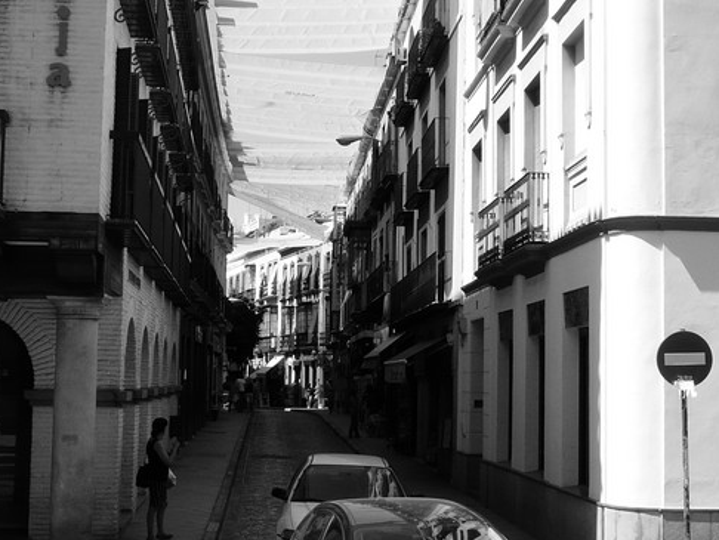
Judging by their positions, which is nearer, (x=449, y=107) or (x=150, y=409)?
(x=150, y=409)

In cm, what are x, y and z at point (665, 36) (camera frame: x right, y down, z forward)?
(345, -264, 1370)

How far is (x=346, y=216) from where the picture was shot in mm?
64130

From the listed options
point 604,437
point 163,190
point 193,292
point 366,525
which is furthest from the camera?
point 193,292

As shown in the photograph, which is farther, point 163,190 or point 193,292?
point 193,292

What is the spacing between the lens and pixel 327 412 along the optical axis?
68.3 m

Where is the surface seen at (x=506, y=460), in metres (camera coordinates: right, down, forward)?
(2.46, 3.19, 20.32)

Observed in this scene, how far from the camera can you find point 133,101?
16.1 m

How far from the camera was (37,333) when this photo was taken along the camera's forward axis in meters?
15.5

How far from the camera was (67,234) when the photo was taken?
13184 mm

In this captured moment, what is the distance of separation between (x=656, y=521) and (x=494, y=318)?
881 centimetres

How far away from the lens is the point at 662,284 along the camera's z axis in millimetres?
13488

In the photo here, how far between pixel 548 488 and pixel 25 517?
22.8 ft

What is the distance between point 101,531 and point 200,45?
17934 mm

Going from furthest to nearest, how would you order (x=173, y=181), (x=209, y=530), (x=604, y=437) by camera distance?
(x=173, y=181) > (x=209, y=530) > (x=604, y=437)

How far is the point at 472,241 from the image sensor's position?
2441 centimetres

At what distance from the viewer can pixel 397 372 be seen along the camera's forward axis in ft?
113

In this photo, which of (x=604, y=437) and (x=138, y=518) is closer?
(x=604, y=437)

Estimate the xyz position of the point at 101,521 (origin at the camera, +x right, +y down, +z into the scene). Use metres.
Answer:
(-3.35, 3.26, 15.78)

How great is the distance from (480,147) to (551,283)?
7.51 m

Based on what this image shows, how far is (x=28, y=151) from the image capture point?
1352 centimetres

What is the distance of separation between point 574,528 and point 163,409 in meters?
12.4

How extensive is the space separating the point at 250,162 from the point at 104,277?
58460 millimetres
